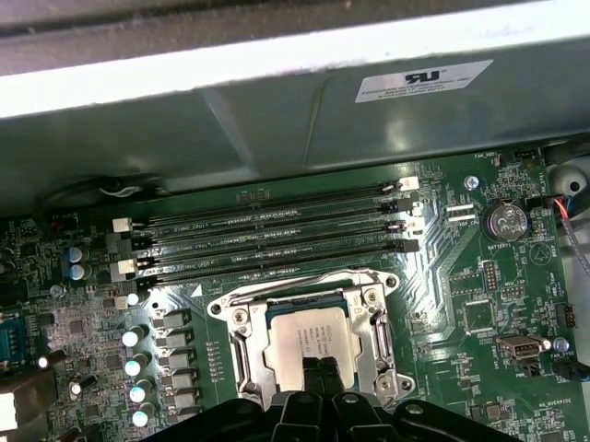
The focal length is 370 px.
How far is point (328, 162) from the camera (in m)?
0.182
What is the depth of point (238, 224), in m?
0.193
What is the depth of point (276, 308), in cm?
19.0
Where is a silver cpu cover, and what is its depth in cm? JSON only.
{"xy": [341, 322], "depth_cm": 18.7}
